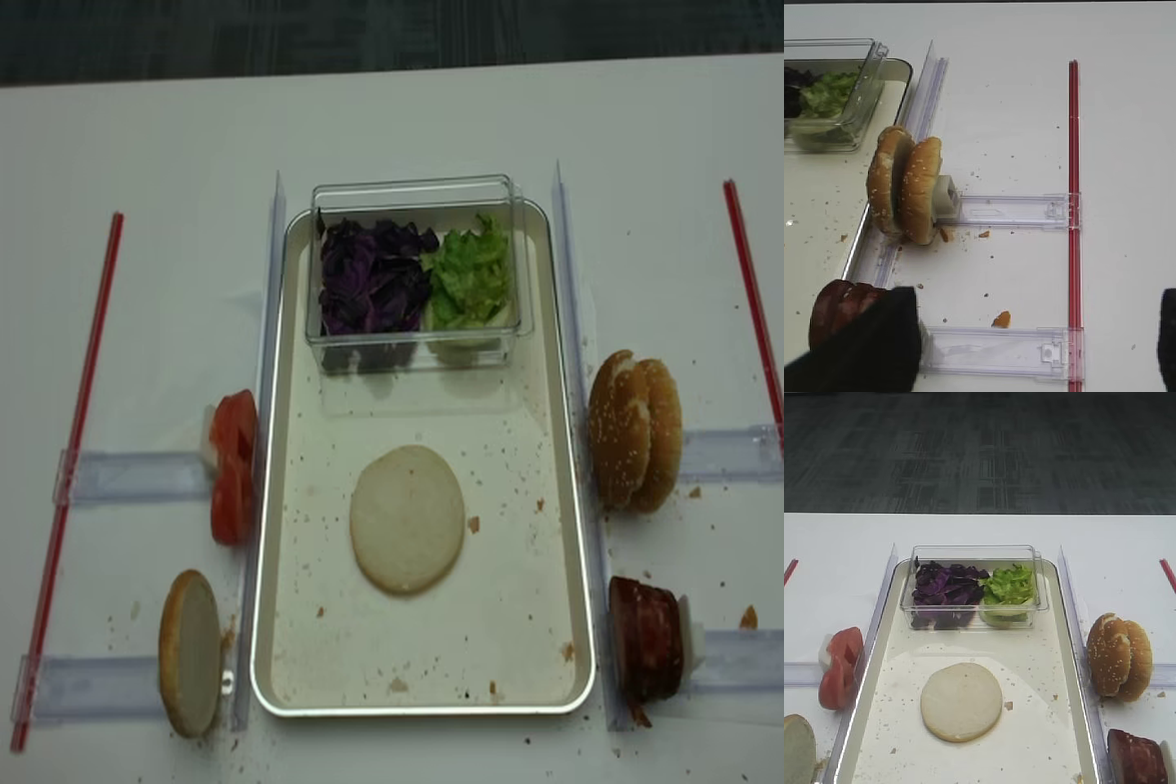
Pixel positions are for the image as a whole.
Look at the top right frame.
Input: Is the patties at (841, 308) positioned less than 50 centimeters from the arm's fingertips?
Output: Yes.
